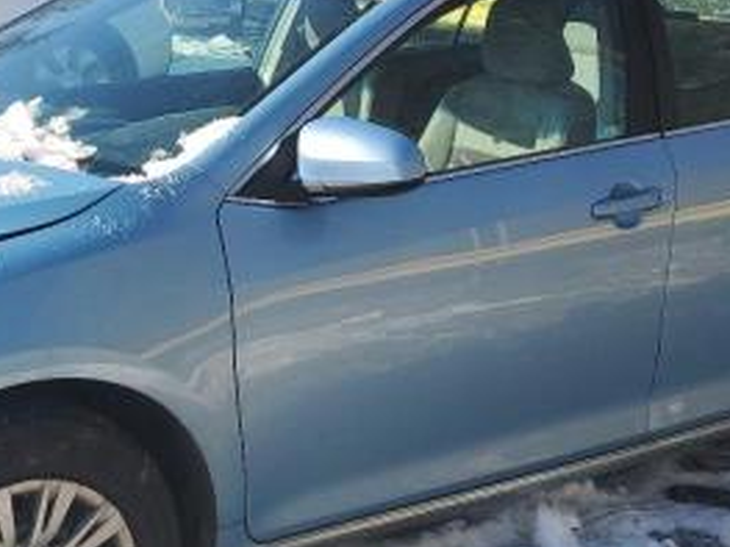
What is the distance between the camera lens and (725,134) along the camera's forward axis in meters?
4.00

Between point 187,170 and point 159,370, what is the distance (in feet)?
1.48

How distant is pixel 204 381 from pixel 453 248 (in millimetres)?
711

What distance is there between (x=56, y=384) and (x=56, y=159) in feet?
2.07

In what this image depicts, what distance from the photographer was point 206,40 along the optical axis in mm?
3755

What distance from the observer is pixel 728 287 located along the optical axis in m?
4.02

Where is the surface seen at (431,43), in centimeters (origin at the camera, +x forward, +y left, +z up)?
(361, -16, 56)

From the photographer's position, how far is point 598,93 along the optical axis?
3.84 m

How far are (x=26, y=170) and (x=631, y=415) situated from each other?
172 cm

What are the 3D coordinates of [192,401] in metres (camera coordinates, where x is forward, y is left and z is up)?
(3.04, 0.36, -0.27)

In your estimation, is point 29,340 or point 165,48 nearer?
point 29,340

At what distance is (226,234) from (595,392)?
3.92 ft

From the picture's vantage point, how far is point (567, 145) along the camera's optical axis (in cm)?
372

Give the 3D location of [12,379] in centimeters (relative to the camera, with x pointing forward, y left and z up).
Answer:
(280, 69, -21)

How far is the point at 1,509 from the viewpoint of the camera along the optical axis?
9.24 feet

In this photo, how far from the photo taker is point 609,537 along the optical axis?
413 centimetres

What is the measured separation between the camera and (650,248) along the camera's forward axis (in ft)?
12.4

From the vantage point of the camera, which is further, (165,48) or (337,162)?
(165,48)

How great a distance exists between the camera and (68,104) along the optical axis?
3685mm

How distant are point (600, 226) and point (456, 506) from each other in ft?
2.57
